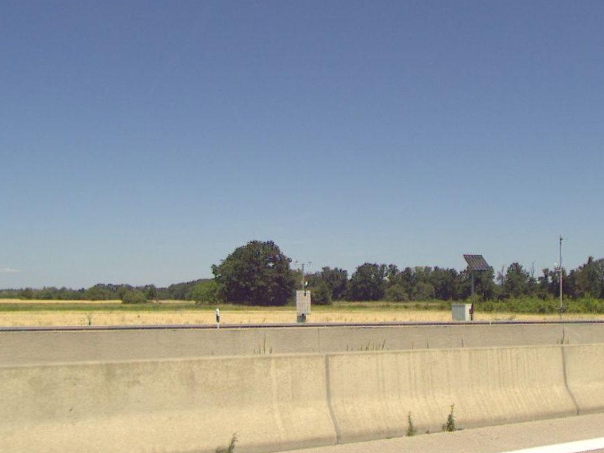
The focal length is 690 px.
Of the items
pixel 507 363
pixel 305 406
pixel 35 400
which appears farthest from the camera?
pixel 507 363

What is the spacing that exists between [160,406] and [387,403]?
240 cm

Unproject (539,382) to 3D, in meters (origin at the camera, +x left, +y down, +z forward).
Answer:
(-2.88, 1.81, 8.29)

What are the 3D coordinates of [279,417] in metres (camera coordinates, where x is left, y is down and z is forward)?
(0.20, 1.71, 6.35)

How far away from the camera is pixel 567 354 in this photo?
8.64m

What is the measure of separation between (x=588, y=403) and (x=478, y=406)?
1.84m

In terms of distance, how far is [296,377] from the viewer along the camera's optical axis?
6.59 metres

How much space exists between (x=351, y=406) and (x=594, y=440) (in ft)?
7.87

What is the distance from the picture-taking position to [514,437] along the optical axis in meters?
6.75

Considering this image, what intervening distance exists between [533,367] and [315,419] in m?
3.22

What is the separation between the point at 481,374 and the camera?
25.7ft

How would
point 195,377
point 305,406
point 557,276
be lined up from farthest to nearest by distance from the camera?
point 557,276
point 305,406
point 195,377

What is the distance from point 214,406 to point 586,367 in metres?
5.18

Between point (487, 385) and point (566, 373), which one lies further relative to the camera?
point (566, 373)

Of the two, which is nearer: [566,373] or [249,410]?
[249,410]

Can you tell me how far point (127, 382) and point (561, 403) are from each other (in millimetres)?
5238

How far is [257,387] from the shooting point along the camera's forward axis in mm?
6366

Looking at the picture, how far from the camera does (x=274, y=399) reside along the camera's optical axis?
21.0ft

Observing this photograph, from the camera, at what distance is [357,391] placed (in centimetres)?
691

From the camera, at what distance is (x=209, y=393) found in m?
6.13

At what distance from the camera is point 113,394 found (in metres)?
5.68

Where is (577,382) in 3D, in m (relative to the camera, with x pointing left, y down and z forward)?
(-3.47, 1.89, 8.61)
